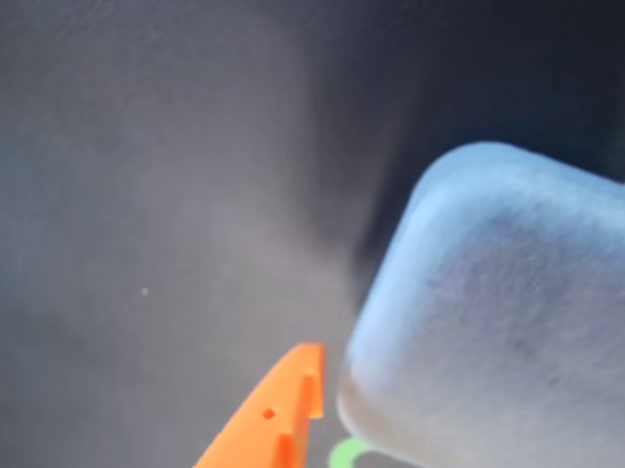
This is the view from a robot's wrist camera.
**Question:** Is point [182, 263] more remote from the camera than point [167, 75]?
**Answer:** Yes.

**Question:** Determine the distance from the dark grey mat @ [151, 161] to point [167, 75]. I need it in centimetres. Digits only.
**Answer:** 3.4

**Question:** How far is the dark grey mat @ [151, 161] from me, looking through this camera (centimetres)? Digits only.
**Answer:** 12.0

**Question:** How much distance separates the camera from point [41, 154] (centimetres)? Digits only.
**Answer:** 12.7

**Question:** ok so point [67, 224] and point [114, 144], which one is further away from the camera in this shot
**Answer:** point [67, 224]

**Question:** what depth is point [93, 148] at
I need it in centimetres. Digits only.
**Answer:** 12.2

